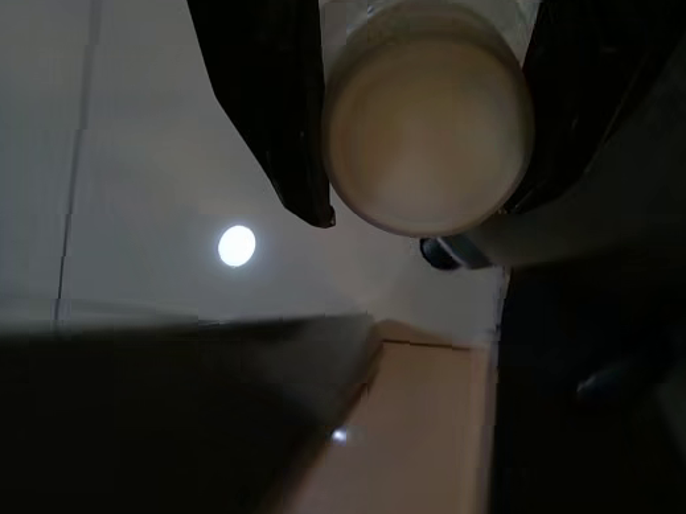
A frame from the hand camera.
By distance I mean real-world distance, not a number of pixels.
Please determine how far apart pixel (491, 210) and pixel (524, 130) are. 15 mm.
Looking at this photo, what's the depth of pixel (524, 130)? 86 mm.
Does pixel (380, 98) lie beyond 46 mm of the camera? Reply YES or NO. YES.
How far is pixel (487, 447) from me, looking through this camera? 655 mm.
Estimate, in the real 3D scene, the distance from pixel (487, 447) to pixel (286, 194). 646 mm.
